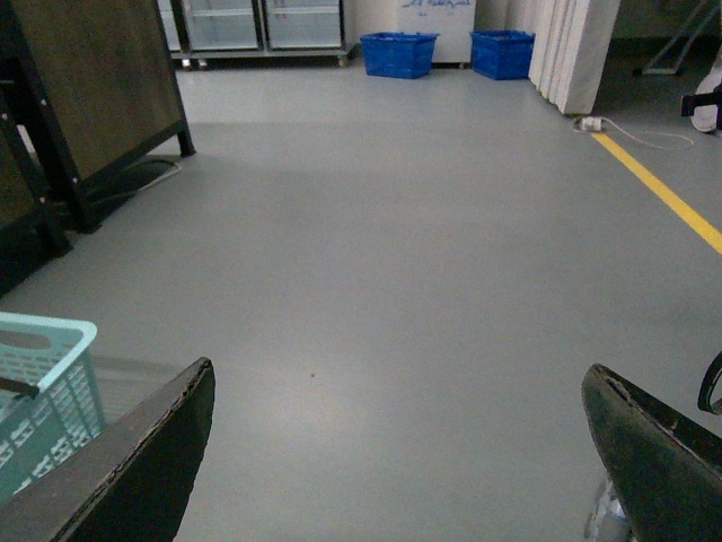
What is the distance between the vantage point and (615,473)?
0.088m

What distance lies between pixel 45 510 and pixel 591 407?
9.9 cm

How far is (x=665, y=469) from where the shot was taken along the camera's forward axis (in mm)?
76

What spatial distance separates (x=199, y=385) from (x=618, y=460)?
0.275 ft

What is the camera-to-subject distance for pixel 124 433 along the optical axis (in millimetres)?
73

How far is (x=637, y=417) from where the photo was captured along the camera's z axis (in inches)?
3.19

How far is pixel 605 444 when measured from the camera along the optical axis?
9.1cm

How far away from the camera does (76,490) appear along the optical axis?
0.204ft

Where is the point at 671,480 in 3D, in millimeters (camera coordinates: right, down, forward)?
(52, 34, 75)

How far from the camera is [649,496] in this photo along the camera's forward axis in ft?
0.261

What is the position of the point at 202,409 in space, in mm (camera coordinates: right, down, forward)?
(-33, 27, 92)

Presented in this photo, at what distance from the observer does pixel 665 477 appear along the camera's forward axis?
0.249 ft

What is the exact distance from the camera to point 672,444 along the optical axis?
0.074 metres

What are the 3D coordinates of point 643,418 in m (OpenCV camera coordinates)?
(0.051, 0.026, 0.080)
